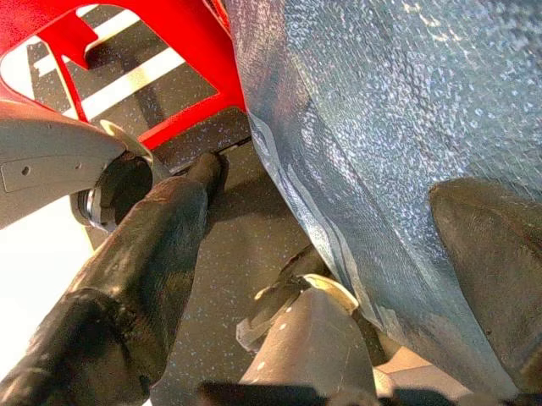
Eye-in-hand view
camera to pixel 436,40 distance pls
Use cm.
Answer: Seen from the camera, pixel 436,40 lies at a depth of 9.6 centimeters.
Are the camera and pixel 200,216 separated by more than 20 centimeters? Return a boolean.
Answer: false
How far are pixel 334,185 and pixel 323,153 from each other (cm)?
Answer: Measured point to point, pixel 334,185 and pixel 323,153 are 2.5 centimeters apart.
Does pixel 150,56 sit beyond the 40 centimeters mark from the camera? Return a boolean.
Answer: true
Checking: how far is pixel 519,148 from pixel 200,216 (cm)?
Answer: In the real scene, pixel 519,148 and pixel 200,216 are separated by 8.7 centimeters, point to point.
